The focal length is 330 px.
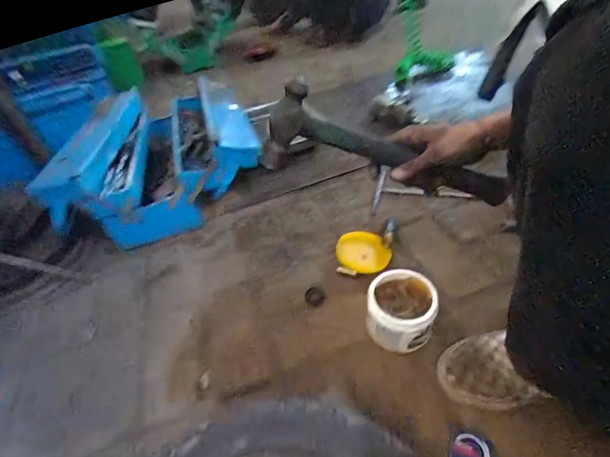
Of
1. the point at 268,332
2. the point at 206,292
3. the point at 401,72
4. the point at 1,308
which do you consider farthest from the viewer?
the point at 401,72

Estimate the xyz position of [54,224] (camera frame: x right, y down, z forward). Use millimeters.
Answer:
(-528, -9, 689)

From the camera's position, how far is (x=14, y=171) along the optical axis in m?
1.068

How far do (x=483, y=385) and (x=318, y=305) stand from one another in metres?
0.277

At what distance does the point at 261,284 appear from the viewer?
65.2 centimetres

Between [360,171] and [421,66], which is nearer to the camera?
[360,171]

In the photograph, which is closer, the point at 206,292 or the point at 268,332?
the point at 268,332

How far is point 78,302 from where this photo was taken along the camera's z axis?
72.4cm

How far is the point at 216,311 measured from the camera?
23.78 inches

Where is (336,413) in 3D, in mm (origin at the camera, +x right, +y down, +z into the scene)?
(38, 223, 393)

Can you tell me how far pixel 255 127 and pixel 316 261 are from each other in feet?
2.440

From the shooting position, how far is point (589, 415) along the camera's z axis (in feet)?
1.128

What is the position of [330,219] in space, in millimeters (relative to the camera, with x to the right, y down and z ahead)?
(61, -23, 787)

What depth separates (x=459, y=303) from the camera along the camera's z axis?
0.580m

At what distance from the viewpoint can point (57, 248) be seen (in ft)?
2.292

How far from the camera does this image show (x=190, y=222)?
804 millimetres

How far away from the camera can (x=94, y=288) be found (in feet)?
2.389

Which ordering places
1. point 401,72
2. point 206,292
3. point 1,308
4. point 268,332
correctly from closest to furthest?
point 268,332 < point 206,292 < point 1,308 < point 401,72

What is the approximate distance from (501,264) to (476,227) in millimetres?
98

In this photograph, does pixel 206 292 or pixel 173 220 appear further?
pixel 173 220

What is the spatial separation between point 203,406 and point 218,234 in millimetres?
376

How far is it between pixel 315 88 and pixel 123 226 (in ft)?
2.722

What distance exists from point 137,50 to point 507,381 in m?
2.158
